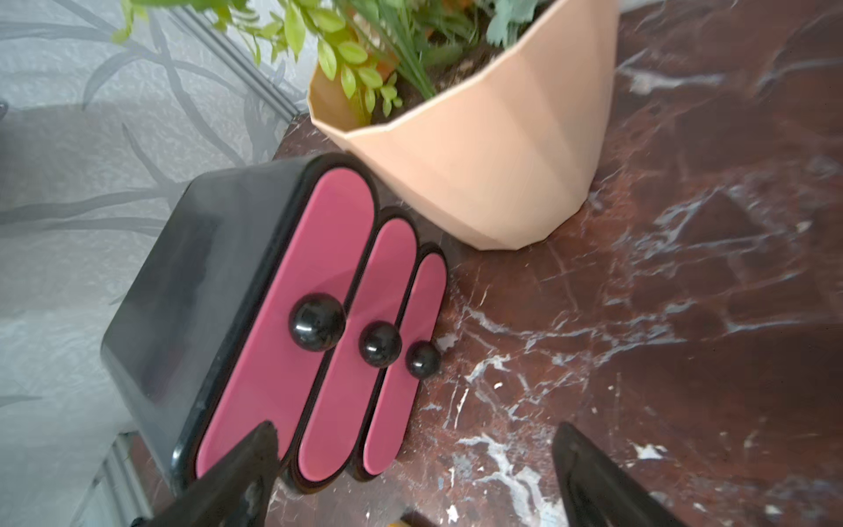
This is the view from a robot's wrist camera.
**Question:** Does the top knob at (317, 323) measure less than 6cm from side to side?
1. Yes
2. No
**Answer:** 1.

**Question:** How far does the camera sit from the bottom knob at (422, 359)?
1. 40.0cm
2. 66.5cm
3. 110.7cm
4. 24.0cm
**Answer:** 4.

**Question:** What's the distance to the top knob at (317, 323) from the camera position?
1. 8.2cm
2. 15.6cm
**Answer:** 2.

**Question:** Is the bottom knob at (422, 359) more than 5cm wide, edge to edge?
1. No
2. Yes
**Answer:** 1.

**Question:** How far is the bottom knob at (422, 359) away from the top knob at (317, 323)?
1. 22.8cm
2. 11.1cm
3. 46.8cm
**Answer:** 2.

